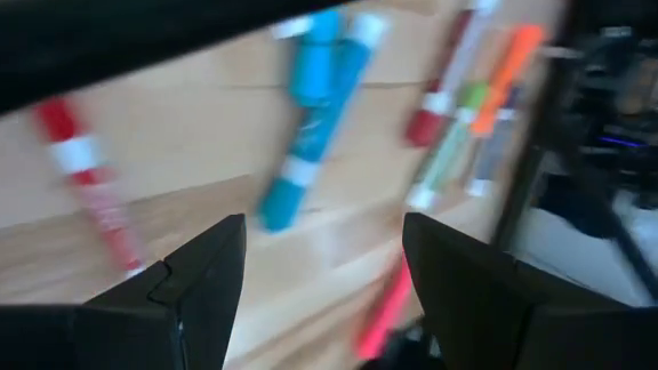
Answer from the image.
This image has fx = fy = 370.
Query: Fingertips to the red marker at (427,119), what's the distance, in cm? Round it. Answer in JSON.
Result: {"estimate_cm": 18}
